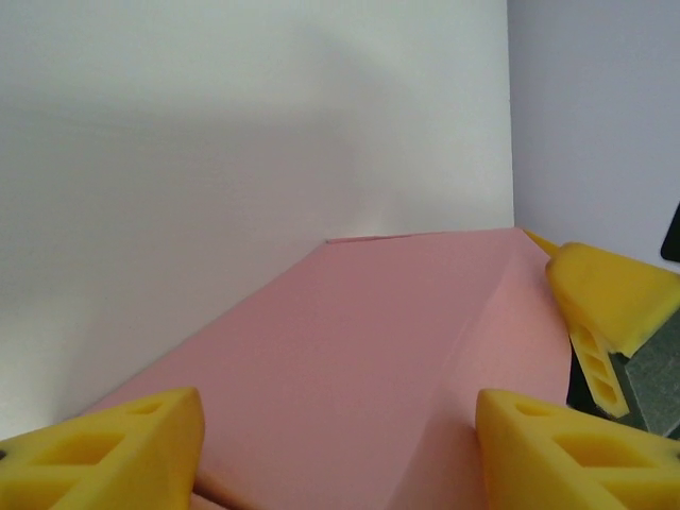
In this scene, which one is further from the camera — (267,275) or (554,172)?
(554,172)

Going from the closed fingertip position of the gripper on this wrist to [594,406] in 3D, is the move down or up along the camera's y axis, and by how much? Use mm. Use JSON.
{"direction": "down", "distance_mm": 27}

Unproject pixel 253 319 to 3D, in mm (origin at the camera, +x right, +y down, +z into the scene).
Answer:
(-32, 25, 163)

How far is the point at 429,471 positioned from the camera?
0.278 ft

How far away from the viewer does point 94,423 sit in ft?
0.24

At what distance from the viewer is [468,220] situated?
1.513ft

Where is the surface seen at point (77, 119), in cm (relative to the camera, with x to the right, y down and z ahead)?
(-8.1, -4.2, 12.8)

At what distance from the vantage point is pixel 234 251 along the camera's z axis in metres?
0.18

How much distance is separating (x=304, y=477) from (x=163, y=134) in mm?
127

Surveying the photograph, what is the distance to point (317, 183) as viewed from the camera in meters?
0.23

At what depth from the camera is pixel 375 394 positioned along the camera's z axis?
4.08 inches

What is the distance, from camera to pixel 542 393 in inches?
4.75

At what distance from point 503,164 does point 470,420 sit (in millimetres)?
576

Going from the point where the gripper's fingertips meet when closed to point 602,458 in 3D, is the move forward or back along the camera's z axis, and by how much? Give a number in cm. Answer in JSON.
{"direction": "back", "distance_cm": 2.2}

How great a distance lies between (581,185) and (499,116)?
17.0 centimetres

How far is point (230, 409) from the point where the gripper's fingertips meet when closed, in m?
0.04

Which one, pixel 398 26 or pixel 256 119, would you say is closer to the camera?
pixel 256 119

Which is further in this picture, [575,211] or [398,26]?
[575,211]

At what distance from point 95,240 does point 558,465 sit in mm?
136

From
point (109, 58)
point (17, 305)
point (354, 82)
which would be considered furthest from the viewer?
point (354, 82)

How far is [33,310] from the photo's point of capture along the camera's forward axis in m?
0.12

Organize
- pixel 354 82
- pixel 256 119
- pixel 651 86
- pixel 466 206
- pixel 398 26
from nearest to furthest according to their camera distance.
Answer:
pixel 256 119 → pixel 354 82 → pixel 398 26 → pixel 466 206 → pixel 651 86

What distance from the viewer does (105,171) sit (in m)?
0.14

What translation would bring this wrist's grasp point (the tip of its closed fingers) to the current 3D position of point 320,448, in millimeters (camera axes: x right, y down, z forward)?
(-5, 8, -2)

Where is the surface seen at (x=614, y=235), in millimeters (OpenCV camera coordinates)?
(408, -29, 605)

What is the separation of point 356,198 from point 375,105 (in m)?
0.07

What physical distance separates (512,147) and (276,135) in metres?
0.58
